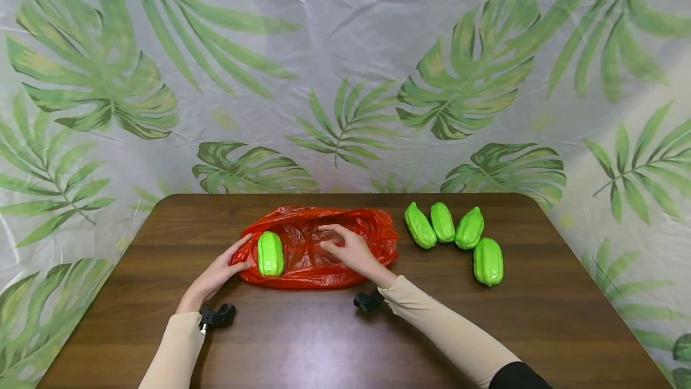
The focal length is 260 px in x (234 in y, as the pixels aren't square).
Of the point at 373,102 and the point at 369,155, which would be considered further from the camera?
the point at 369,155

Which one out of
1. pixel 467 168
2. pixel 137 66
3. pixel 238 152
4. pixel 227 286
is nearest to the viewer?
pixel 137 66

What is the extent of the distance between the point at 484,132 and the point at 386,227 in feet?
0.99

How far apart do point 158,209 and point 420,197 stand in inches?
26.88

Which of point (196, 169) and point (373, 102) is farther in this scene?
point (196, 169)

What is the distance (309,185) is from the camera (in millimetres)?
672

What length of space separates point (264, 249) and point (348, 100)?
359 mm

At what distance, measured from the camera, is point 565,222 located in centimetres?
62.4

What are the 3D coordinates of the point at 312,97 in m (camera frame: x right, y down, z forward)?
(-0.051, -0.197, 0.470)

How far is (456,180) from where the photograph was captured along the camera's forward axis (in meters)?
0.67

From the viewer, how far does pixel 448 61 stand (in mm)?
427

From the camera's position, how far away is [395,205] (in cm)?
68.3

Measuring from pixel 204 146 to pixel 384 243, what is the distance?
44.7cm

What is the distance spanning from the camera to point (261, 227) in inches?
21.87

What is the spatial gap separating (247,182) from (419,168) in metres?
0.43

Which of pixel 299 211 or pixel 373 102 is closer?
pixel 373 102

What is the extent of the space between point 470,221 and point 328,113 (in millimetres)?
406

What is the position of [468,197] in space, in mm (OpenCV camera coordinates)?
(350, 4, 716)

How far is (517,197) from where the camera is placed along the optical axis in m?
0.72

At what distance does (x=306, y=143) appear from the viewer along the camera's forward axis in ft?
1.83

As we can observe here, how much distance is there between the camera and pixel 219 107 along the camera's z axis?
1.602ft

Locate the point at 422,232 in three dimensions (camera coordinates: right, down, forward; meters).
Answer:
(0.178, 0.088, 0.567)

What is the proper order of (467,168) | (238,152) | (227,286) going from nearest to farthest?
(227,286) → (238,152) → (467,168)
